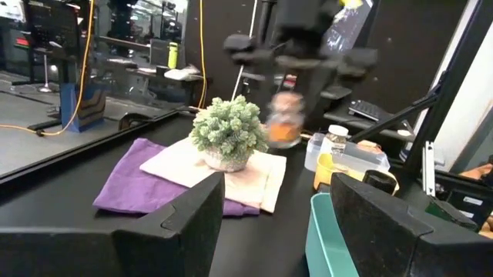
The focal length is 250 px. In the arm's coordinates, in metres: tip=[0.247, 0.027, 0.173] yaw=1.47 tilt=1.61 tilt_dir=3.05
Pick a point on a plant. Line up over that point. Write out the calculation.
Plant: pixel (229, 131)
Where the gripper would land: below the picture
Gap right in the picture ≈ -0.032 m
Gap up in the picture ≈ 0.321 m
Picture right, in the arm's axes = (cos(yaw), sin(yaw)) = (cos(1.47), sin(1.47)) = (0.101, 0.995)
Picture up, in the arm's axes = (-sin(yaw), cos(yaw)) = (-0.995, 0.101)
Move = gap right × picture right + gap up × picture up = -0.032 × (0.101, 0.995) + 0.321 × (-0.995, 0.101) = (-0.323, 0.001) m
Goal = tip + move = (0.247, 0.027) + (-0.323, 0.001) = (-0.076, 0.028) m
Length of the move = √((-0.323)² + 0.001²) = 0.323 m
Already lined up (within 0.02 m)? 0.323 ≥ 0.02, so no
